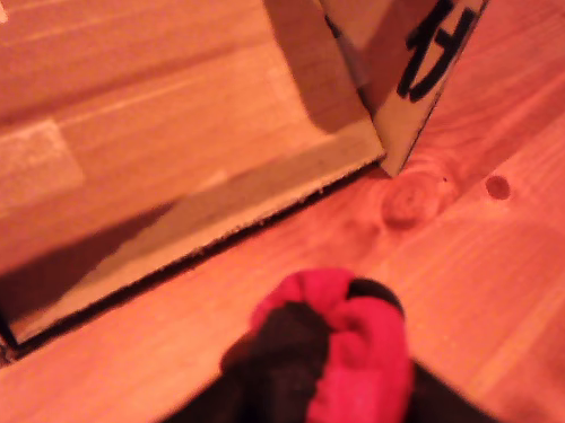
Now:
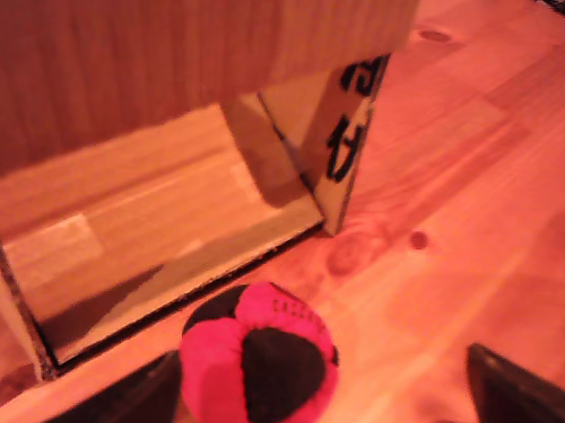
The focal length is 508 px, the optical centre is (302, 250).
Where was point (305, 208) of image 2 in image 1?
[363, 136]
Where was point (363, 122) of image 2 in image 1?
[476, 5]
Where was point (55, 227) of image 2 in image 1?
[13, 137]
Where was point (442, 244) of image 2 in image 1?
[527, 194]
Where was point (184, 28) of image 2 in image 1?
out of view
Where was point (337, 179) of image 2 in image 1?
[414, 97]
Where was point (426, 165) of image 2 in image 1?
[502, 91]
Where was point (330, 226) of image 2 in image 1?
[392, 162]
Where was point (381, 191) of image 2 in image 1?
[449, 120]
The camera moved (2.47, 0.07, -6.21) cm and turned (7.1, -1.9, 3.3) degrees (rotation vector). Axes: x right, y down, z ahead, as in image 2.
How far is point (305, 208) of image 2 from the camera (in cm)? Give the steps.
Match in image 1: (363, 136)
Lens distortion: small
With the camera's turn undone = (363, 136) rotated by (-7.1, 1.9, -3.3) degrees = (374, 197)
Disparity in x = 374 − 305 = 69 px
Pixels from centre = 374 − 302 = 72 px
Depth = (focal length × move right − pixels from centre × move ahead) ÷ disparity = (508 × 2.47 − 72 × (-6.21)) ÷ 69 = (1254.76 − (-447.12)) ÷ 69 = 1701.88 ÷ 69 = 24.7 cm
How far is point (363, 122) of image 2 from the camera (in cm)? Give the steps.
Match in image 1: (476, 5)
Lens distortion: small
With the camera's turn undone = (476, 5) rotated by (-7.1, 1.9, -3.3) degrees = (474, 67)
Disparity in x = 474 − 363 = 111 px
Pixels from centre = 474 − 302 = 172 px
Depth = (focal length × move right − pixels from centre × move ahead) ÷ disparity = (508 × 2.47 − 172 × (-6.21)) ÷ 111 = (1254.76 − (-1068.12)) ÷ 111 = 2322.88 ÷ 111 = 20.9 cm
